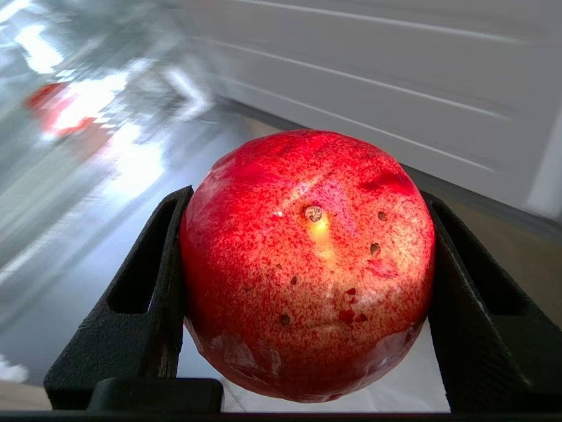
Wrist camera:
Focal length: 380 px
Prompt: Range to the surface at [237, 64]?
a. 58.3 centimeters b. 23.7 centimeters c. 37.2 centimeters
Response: c

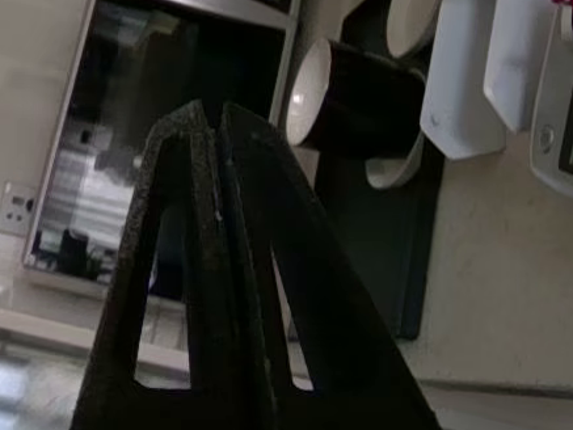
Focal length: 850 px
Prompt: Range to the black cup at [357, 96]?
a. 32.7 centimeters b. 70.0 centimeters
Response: b

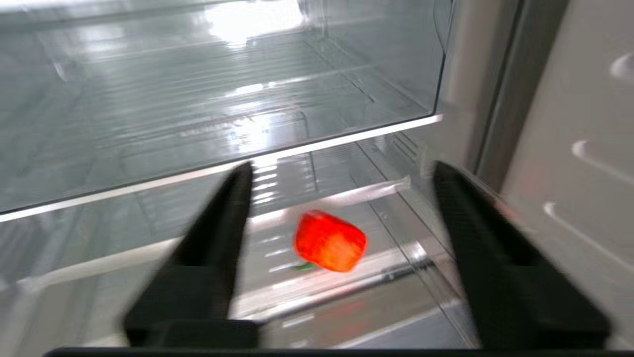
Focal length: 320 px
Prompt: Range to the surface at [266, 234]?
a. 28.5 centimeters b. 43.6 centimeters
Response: b

